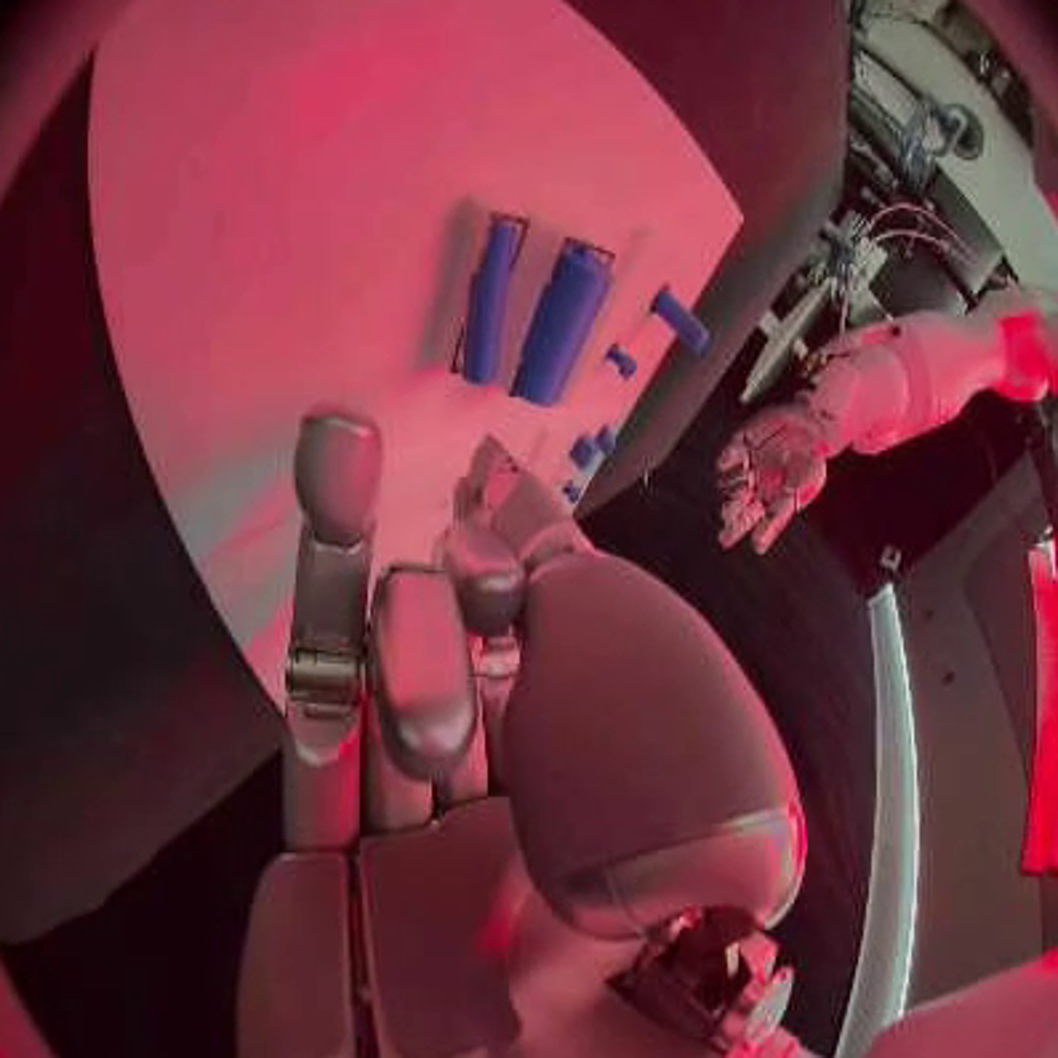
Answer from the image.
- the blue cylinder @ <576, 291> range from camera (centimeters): 13.3
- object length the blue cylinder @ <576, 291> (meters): 0.064
